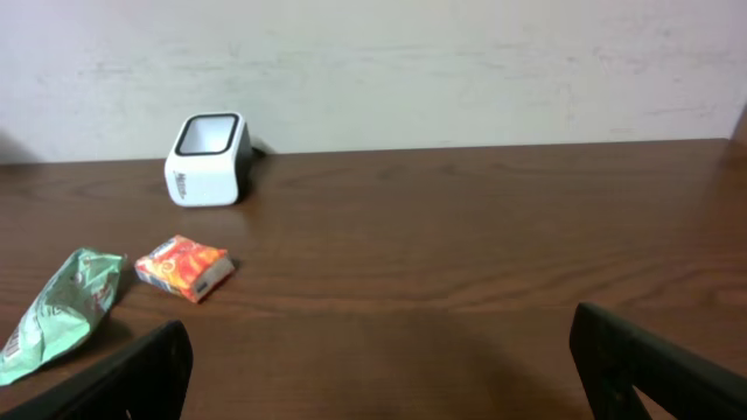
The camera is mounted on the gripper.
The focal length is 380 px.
In this picture, the green packet at pixel (58, 308) is left of the gripper or right?
left
In order to align with the scanner at pixel (211, 159), should the arm translate left or right?
left
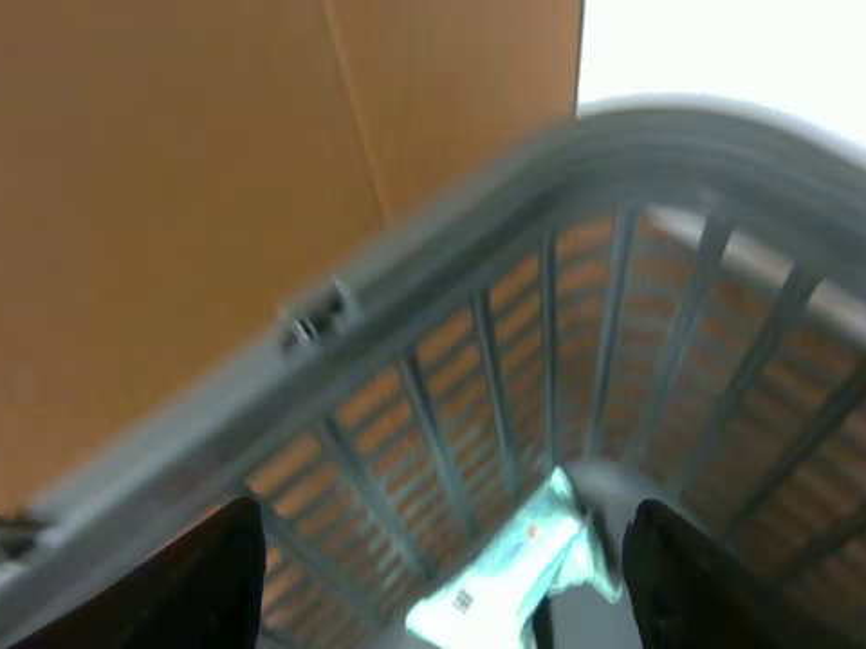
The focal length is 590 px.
In this picture, the teal packet at pixel (518, 559) is left of the gripper or right?
right
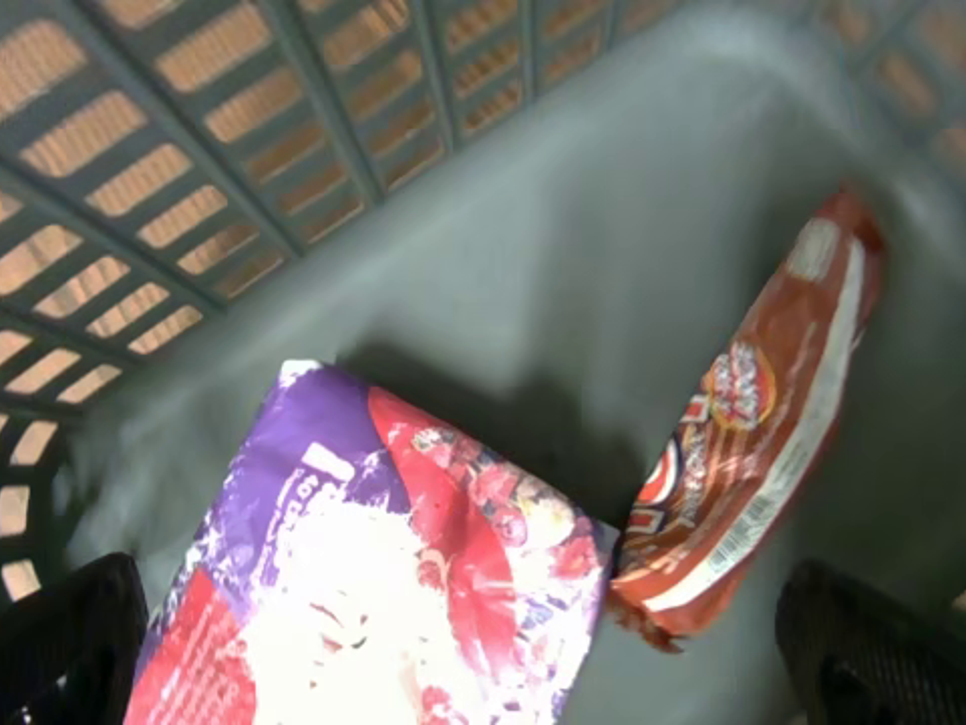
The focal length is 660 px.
In this picture, the purple packet at pixel (373, 574) is left of the gripper or right?
left
